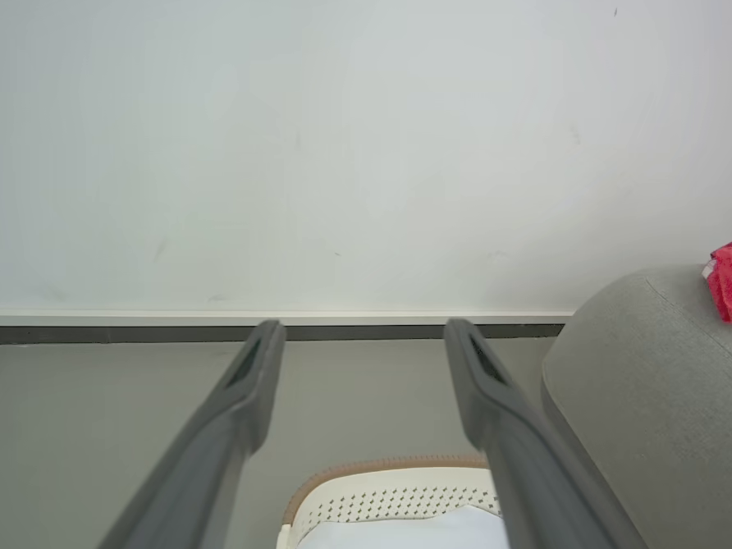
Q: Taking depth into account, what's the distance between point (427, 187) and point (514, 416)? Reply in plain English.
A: The distance of point (427, 187) from point (514, 416) is about 60.8 centimeters.
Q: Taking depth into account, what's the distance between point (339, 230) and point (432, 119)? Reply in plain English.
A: The distance of point (339, 230) from point (432, 119) is about 21.8 centimeters.
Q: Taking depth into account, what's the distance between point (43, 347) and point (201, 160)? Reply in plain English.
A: The distance of point (43, 347) from point (201, 160) is about 44.7 centimeters.
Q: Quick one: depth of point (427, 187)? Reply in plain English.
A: From the lens, point (427, 187) is about 65.5 centimeters away.
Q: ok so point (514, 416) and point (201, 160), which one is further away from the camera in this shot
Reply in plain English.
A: Of point (514, 416) and point (201, 160), the one farther from the camera is point (201, 160).
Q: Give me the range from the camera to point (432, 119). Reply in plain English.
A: The distance from the camera to point (432, 119) is 59.6 centimeters.
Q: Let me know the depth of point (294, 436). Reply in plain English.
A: From the look of it, point (294, 436) is 60.8 centimeters from the camera.
